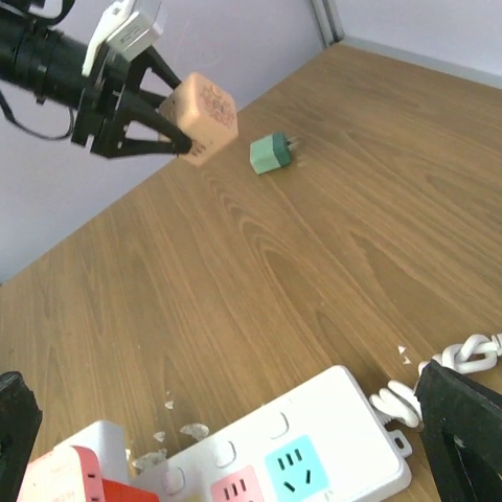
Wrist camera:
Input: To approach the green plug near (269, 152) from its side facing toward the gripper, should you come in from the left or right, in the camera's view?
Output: left
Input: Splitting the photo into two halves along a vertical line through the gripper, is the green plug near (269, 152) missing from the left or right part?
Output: left
